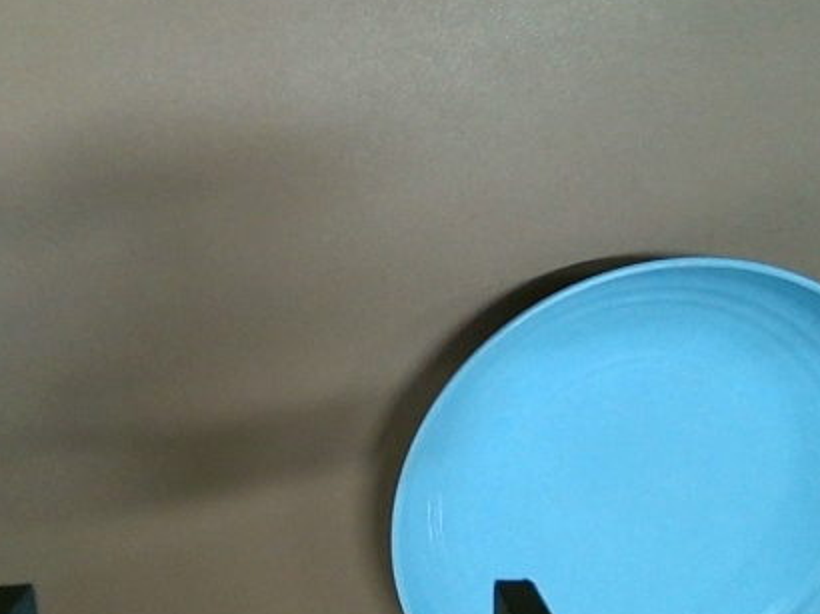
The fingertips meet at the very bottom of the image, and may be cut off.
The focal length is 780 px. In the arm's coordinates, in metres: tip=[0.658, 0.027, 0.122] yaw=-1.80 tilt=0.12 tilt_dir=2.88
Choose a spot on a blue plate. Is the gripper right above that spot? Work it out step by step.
Blue plate: pixel (695, 447)
Spot straight below the gripper: (286, 393)
Error right in the picture ~ 0.153 m
Error up in the picture ~ -0.023 m
Picture right, in the arm's axes = (cos(yaw), sin(yaw)) = (cos(-1.80), sin(-1.80)) = (-0.227, -0.974)
Picture up, in the arm's axes = (-sin(yaw), cos(yaw)) = (0.974, -0.227)
Move = error right * picture right + error up * picture up = 0.153 * (-0.227, -0.974) + (-0.023) * (0.974, -0.227) = (-0.057, -0.144) m
Target = tip + move = (0.658, 0.027) + (-0.057, -0.144) = (0.601, -0.117) m
Distance to move = sqrt((-0.057)**2 + (-0.144)**2) = 0.155 m
Lined up (within 0.02 m)? 0.155 >= 0.02, so no
